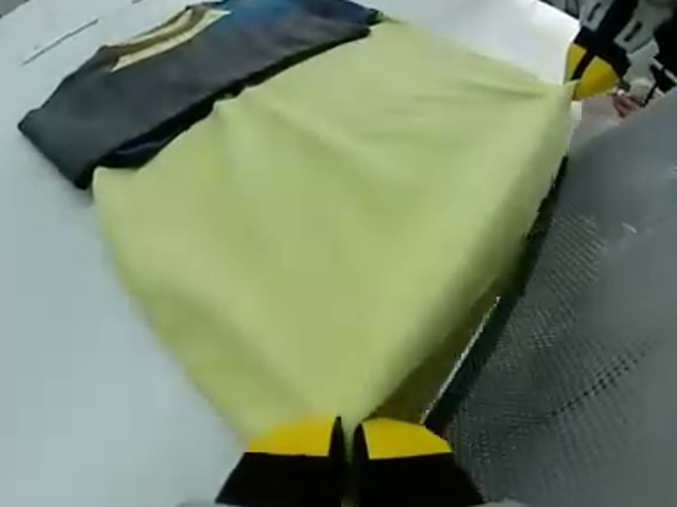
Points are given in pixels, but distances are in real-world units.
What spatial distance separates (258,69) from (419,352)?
23.0 cm

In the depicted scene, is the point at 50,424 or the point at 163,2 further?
the point at 163,2

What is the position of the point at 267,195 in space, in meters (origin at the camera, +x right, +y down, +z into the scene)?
(-0.036, -0.030, 0.187)

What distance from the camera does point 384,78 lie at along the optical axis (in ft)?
0.855

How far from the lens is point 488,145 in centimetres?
21.7

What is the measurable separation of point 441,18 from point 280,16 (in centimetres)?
18.1

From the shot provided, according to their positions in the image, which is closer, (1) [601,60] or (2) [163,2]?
(1) [601,60]

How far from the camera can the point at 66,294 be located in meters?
0.151

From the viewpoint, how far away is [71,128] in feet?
0.684

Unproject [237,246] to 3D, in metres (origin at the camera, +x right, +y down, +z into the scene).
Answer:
(-0.046, -0.003, 0.166)

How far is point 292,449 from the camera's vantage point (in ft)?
0.292

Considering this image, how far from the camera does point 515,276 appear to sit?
0.187 meters

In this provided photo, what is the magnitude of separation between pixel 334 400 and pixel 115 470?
9.7 centimetres

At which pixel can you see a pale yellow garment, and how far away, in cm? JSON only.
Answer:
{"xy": [345, 198], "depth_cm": 18.6}

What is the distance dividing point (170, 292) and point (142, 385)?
42mm

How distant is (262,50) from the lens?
27.3 centimetres

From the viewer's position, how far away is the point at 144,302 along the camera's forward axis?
0.150 metres

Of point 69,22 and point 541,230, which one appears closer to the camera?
point 541,230
